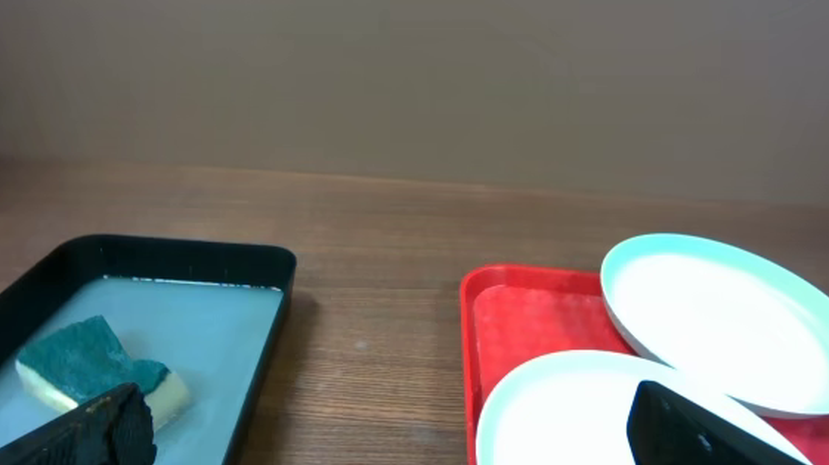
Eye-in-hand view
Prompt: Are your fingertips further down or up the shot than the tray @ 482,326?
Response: down

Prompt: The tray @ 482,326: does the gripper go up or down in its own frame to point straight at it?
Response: down

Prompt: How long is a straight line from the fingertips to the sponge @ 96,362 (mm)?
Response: 259

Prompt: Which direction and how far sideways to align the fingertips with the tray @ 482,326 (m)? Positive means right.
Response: 0.072

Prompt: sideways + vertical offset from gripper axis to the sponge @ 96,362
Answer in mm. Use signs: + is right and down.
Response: -174, 119

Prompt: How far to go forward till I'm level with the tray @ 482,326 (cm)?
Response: 23.4

